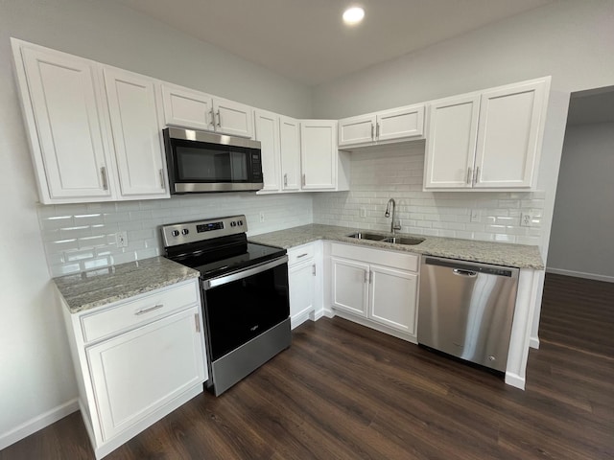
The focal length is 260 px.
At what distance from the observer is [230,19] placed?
2047 mm

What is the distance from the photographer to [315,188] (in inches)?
119

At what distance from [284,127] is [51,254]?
2172 mm

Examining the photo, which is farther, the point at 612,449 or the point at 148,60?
the point at 148,60

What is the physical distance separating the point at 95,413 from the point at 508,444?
7.83ft

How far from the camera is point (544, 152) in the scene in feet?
7.02

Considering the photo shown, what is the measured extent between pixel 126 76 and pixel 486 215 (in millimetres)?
3092

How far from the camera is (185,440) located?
62.6 inches

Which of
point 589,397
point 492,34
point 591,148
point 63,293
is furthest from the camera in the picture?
point 591,148

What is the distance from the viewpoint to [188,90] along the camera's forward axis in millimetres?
1944

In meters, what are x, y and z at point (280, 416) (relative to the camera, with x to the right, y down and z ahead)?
(-0.18, 1.27, 1.74)

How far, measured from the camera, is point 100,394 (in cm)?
142

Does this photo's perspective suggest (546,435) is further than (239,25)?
No

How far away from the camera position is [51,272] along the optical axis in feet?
5.51

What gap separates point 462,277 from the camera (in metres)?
2.05

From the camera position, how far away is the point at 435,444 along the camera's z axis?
153cm

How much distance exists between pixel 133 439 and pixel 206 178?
179 cm

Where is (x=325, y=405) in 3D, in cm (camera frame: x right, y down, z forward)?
(13, 125, 181)

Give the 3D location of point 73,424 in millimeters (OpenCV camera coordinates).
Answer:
(-1571, 1307, 1725)

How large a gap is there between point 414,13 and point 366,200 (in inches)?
70.6

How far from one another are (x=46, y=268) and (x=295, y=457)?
1.95 m

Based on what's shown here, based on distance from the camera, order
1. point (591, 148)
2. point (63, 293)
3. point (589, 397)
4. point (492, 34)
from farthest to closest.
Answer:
point (591, 148) → point (492, 34) → point (589, 397) → point (63, 293)

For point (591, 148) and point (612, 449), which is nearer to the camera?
point (612, 449)
